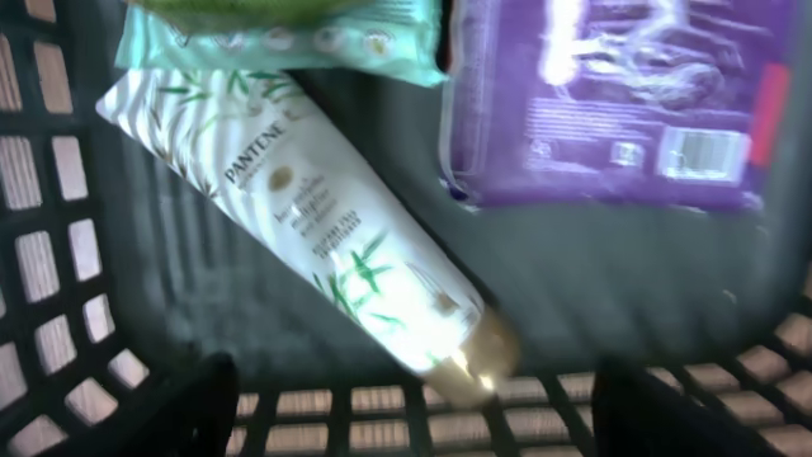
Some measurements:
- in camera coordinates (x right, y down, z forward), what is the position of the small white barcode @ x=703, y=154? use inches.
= (4.4, -1.1, 6.1)
